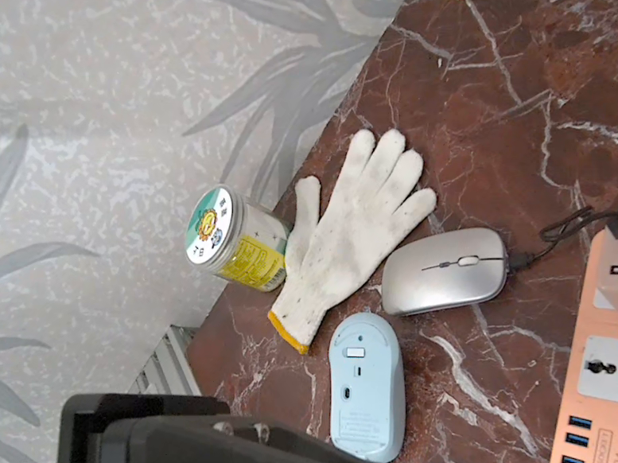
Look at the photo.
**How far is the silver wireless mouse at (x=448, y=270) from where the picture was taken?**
Estimated at 0.408 m.

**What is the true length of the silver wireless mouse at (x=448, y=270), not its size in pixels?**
Around 0.101 m, longest side.

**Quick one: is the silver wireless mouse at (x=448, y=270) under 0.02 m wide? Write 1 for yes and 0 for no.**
0

